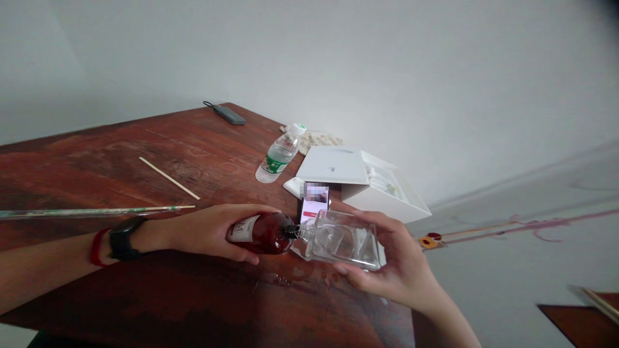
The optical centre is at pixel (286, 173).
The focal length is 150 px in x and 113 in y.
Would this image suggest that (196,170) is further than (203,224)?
Yes

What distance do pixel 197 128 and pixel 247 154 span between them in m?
0.210

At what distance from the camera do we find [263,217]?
0.218 meters

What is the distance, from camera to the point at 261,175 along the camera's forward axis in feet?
1.383

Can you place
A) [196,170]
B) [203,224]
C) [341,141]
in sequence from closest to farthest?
[203,224]
[196,170]
[341,141]

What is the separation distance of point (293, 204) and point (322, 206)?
75mm

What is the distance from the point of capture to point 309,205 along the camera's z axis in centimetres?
38.6

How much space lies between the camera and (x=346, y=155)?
571mm

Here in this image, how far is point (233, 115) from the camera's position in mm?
637

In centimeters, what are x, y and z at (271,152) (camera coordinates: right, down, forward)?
(-3.4, -6.5, 34.9)

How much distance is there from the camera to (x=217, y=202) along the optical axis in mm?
329

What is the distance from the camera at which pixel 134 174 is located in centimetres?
30.3

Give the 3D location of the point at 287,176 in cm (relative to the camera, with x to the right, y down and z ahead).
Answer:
(0.4, 1.5, 48.4)

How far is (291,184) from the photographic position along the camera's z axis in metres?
0.437

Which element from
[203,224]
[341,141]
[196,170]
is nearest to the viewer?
[203,224]

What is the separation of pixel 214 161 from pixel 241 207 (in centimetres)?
26.4

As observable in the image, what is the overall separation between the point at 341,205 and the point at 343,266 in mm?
348

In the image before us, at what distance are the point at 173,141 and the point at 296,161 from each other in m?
0.400

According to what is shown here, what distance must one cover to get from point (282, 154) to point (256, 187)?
0.462ft

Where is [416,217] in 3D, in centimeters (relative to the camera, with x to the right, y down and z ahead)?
(39.0, 17.4, 45.0)

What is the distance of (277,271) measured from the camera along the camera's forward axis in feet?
0.891
